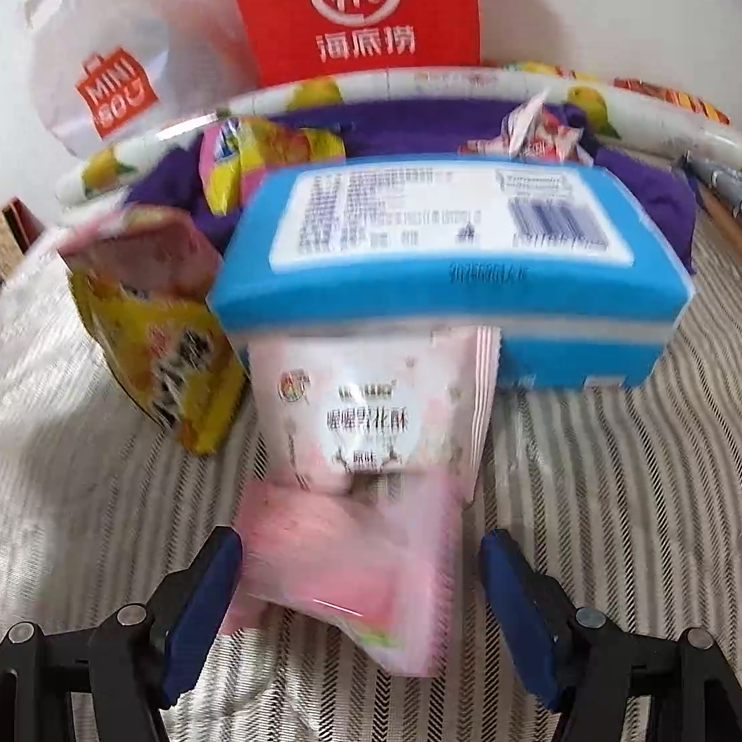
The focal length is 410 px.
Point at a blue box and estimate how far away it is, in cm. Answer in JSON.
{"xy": [554, 256], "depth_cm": 10.1}
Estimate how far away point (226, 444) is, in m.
0.150
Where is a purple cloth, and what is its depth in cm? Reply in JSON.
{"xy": [406, 126], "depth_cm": 27.9}
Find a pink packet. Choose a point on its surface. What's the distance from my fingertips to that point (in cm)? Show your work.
Where the fingertips would meet: at (364, 541), depth ~ 12.9 cm
Pink packet: at (347, 405), depth ~ 11.8 cm
Ahead = object depth - fingertip depth = 11.8 - 12.9 = -1.1 cm
Right of the fingertips ~ -0.5 cm
Down from the fingertips ~ -4.3 cm
Distance = sqrt(ahead**2 + right**2 + down**2) = sqrt((-1.1)**2 + (-0.5)**2 + (-4.3)**2) = 4.5 cm
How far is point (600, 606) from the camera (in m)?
0.103
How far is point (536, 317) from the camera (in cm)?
11.3
